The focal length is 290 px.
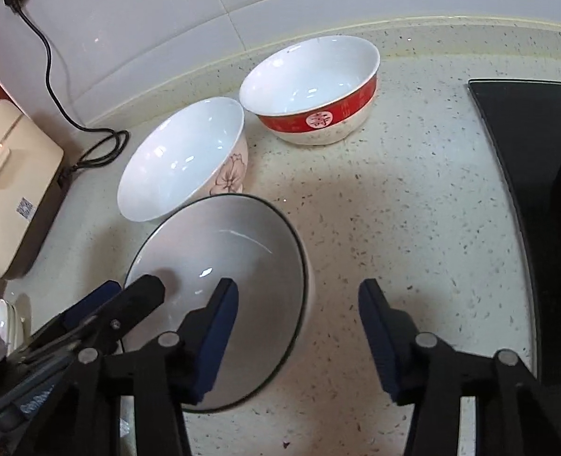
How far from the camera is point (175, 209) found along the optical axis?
0.540ft

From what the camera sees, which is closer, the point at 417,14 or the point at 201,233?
the point at 201,233

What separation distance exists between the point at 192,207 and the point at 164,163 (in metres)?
0.094

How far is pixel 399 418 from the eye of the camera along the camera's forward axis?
114mm

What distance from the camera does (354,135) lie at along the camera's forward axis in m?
0.218

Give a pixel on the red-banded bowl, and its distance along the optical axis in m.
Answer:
(313,92), 0.231 m

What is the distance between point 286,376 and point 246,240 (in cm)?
8.1

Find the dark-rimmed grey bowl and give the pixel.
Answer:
[261,287]

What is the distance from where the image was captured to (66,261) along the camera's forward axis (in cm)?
29.5

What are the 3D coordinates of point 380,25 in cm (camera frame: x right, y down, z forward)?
(10.0, -20.6, 22.8)

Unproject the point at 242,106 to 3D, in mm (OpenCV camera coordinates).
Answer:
(-28, -86, 191)

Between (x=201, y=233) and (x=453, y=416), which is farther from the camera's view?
(x=201, y=233)

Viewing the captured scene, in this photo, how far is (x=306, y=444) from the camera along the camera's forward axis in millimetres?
123

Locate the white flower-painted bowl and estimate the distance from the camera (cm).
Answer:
(181, 162), 23.6 cm

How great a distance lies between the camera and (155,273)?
0.525ft

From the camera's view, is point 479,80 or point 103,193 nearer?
point 479,80

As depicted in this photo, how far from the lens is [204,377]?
73 millimetres

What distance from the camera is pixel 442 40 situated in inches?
8.44

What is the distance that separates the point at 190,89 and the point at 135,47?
0.336ft

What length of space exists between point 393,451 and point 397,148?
0.653 ft
